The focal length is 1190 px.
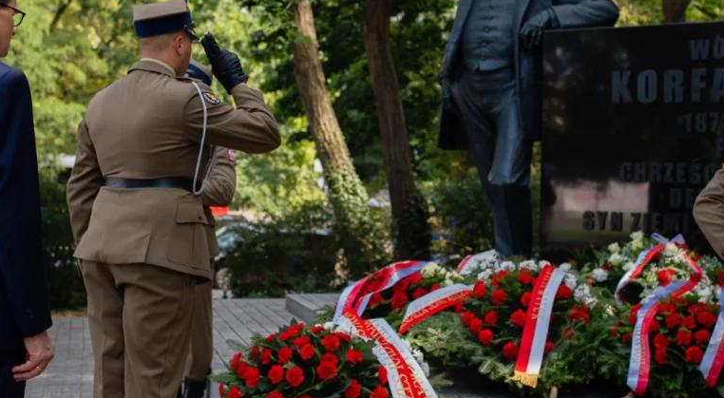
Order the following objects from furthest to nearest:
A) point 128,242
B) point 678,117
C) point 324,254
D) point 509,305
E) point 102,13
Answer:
point 102,13 → point 324,254 → point 678,117 → point 509,305 → point 128,242

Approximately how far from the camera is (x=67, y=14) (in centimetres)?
3430

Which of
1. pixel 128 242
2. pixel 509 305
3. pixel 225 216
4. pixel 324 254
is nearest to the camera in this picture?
pixel 128 242

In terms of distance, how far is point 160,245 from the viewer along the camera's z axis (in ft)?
15.6

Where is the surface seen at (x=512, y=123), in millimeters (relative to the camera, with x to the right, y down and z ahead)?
(1084, -541, 8594)

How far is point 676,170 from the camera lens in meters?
8.18

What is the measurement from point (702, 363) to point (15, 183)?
3695 mm

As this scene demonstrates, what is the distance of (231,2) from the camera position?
3017 centimetres

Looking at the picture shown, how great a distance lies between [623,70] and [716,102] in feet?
2.35

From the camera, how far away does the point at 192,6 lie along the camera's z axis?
16563 millimetres

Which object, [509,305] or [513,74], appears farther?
[513,74]

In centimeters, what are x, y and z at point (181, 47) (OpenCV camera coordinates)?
(-75, -63, 492)

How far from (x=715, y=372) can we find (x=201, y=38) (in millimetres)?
2958

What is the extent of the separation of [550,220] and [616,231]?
537 mm

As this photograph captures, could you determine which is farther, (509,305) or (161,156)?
(509,305)

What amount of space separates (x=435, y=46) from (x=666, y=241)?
47.8 feet

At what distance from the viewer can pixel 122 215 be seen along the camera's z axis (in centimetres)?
481

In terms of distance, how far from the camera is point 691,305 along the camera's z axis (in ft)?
21.2

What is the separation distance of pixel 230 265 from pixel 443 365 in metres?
8.92

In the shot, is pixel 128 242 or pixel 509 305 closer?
pixel 128 242

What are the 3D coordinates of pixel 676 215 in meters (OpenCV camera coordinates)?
(2.15, 0.11, 8.16)

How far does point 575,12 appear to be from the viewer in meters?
8.45

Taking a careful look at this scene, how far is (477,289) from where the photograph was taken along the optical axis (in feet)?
22.9
